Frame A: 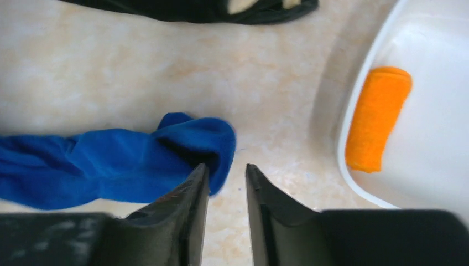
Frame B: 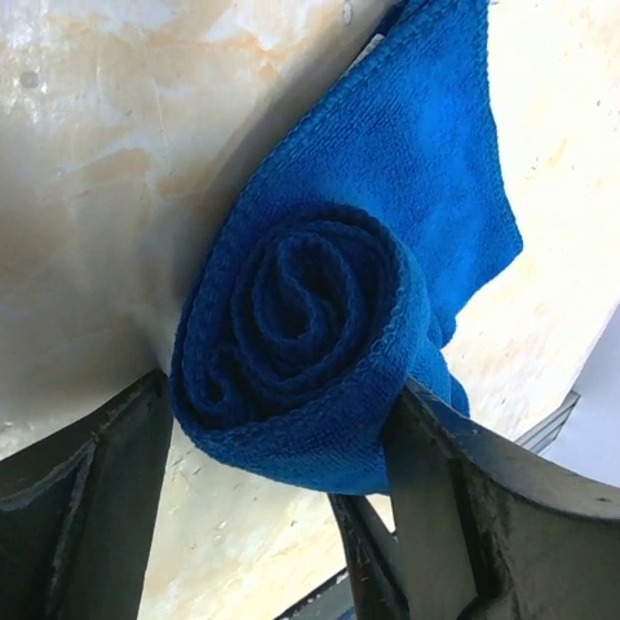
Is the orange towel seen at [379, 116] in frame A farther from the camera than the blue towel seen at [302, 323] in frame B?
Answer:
Yes
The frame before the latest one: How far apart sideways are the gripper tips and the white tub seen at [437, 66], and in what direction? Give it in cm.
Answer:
right by 29.6
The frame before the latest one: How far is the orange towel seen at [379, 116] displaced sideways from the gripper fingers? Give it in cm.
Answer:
right by 18.0
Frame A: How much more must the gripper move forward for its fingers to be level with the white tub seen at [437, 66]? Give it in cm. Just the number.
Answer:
21.3
